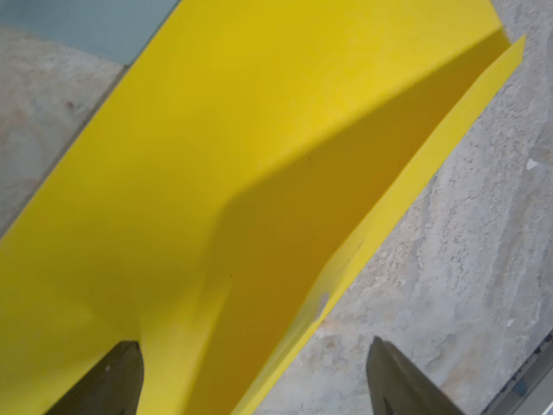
### Please give the three-axis offset from the jaws to the yellow envelope at 329,59. (Unit: cm) No need to be exact. Reply in plain English.
2 cm right, 8 cm up and 4 cm forward to get there.

